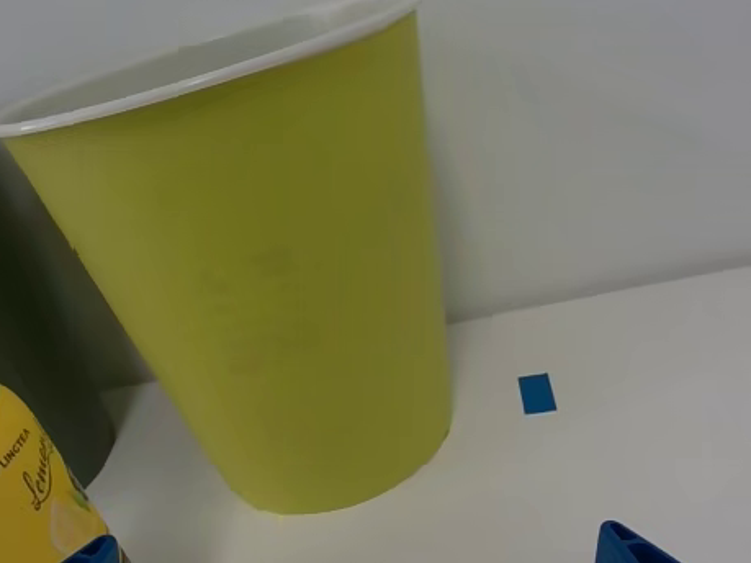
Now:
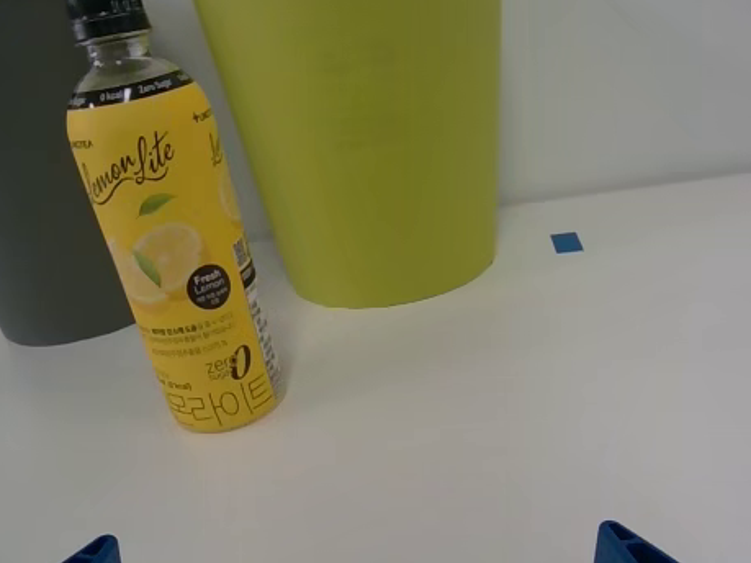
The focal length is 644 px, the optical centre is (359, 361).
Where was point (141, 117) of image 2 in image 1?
out of view
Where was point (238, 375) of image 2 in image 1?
out of view
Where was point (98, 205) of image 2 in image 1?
out of view
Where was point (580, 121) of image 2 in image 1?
[545, 223]
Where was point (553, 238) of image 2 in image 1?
[522, 383]
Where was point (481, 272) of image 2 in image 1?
[437, 449]
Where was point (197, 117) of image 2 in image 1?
out of view
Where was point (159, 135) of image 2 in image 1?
out of view
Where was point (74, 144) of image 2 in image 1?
out of view
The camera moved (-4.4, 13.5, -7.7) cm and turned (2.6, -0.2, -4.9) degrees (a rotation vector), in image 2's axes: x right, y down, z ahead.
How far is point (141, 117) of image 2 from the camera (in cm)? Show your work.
Same point in image 1: out of view, so can't triangulate
Depth ≈ 25.9 cm
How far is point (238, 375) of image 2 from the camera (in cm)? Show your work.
Same point in image 1: out of view, so can't triangulate
Depth ≈ 31.9 cm
